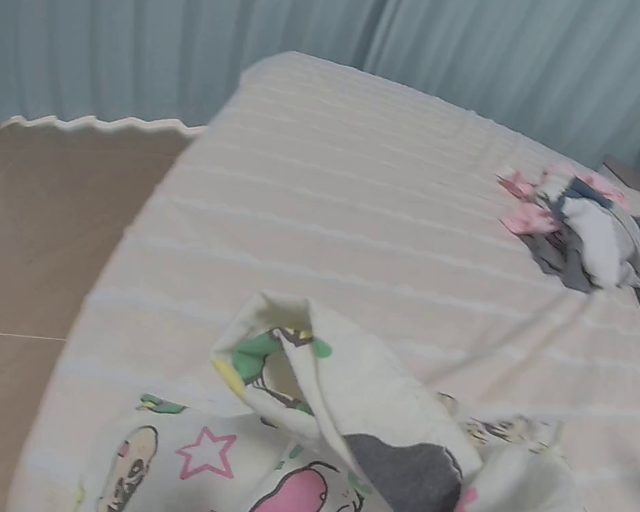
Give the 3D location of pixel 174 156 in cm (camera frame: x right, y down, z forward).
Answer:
(-55.5, -37.6, 136.6)

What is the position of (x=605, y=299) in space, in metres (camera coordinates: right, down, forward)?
(0.481, 0.056, 0.464)

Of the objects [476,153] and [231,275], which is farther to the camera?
[476,153]

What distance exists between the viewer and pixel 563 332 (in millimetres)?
376

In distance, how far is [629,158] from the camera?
4.705 feet

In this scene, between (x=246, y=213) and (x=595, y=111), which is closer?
(x=246, y=213)

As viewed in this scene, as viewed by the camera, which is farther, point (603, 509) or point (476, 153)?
point (476, 153)

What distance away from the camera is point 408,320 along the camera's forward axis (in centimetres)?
35.2

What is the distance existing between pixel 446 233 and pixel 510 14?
47.07 inches

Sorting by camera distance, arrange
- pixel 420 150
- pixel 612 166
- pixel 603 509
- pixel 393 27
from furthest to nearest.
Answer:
1. pixel 612 166
2. pixel 393 27
3. pixel 420 150
4. pixel 603 509

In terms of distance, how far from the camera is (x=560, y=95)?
1271 millimetres

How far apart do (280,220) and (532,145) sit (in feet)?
3.457

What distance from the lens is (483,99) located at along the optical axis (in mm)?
1344

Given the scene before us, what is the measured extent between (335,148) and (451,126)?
1.522 feet

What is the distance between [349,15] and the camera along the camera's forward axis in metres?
1.204

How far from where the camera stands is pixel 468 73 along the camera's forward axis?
50.54 inches

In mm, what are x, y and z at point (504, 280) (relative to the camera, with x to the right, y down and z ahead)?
(248, 28, 435)

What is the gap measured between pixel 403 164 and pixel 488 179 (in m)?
0.210

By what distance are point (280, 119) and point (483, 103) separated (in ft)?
3.525

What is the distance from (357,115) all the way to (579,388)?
0.699 m

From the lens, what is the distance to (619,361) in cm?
35.3

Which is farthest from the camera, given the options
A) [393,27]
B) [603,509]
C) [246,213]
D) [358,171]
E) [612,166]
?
[612,166]

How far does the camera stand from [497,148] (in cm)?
89.5
